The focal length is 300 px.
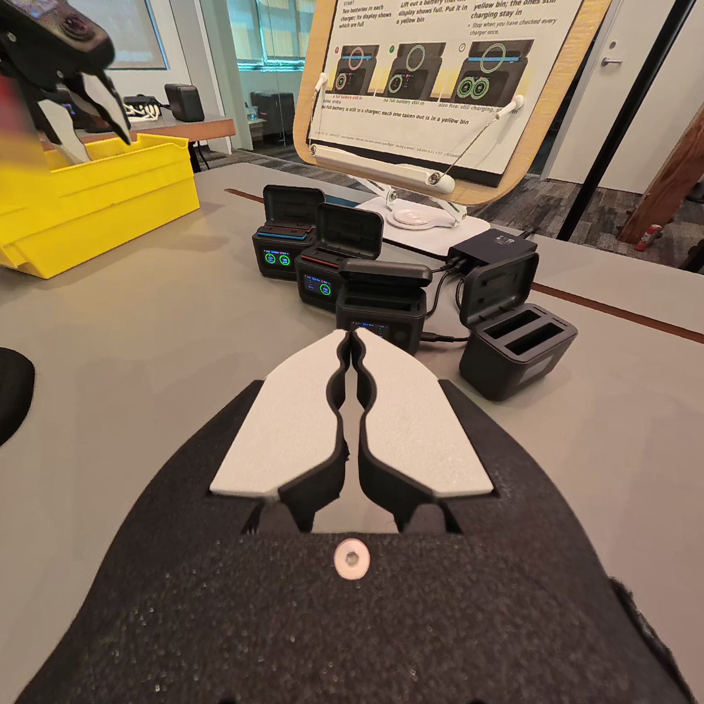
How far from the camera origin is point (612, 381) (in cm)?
25.5

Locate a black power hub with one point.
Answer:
[491, 247]

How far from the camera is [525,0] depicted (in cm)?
26.0

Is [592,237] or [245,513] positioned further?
[592,237]

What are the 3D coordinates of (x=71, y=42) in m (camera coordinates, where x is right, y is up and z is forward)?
(-0.256, 0.282, 0.270)

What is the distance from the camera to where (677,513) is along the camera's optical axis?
180mm

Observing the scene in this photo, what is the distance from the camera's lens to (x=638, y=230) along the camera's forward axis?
195.7 cm

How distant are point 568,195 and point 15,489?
3.767m

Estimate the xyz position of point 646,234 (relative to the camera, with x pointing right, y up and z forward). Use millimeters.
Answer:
(1865, 742, 1870)

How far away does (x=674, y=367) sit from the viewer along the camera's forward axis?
0.268m

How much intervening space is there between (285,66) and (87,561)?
5.577 metres

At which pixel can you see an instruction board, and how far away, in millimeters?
[438,76], 311 millimeters

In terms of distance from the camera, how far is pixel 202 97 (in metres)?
3.465

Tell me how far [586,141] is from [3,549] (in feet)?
13.825

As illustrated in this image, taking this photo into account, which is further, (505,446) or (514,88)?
(514,88)

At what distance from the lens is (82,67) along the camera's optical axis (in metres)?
0.285

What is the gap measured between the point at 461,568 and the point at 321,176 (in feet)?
11.655

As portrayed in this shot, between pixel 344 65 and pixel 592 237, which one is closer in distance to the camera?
pixel 344 65

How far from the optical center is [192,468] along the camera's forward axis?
0.068 metres
